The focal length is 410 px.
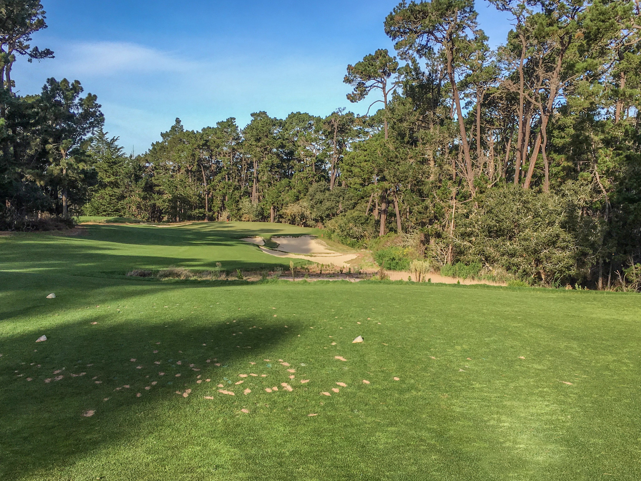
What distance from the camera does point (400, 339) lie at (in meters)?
6.18

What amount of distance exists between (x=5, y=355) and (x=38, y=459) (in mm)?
2918

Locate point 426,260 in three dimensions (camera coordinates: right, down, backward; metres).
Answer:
(5.46, 1.02, -21.23)

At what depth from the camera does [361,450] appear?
325cm

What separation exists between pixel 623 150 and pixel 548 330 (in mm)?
17219

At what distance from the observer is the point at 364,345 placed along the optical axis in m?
5.86

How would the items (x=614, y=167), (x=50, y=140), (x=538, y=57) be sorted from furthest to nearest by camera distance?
(x=50, y=140), (x=538, y=57), (x=614, y=167)

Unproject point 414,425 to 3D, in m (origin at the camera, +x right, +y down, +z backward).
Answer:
(0.84, 1.65, -3.68)

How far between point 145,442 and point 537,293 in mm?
10890

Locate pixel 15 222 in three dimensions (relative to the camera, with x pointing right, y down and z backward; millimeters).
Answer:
(-19675, -1170, -25929)

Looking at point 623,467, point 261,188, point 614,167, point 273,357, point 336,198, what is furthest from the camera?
point 261,188

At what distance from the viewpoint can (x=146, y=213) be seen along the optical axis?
65165mm

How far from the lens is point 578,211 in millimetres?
20106

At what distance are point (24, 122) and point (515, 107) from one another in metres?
34.3

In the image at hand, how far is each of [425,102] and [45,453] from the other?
37.4 meters

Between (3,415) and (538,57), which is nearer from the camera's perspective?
(3,415)

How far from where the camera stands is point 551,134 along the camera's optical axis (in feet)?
84.1

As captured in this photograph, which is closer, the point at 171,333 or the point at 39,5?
the point at 171,333

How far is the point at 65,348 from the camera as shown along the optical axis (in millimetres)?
5443

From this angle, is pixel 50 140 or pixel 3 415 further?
pixel 50 140

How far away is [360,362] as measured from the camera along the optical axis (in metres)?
5.22

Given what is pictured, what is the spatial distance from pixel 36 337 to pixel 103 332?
87 cm

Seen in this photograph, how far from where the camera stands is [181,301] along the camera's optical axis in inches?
333
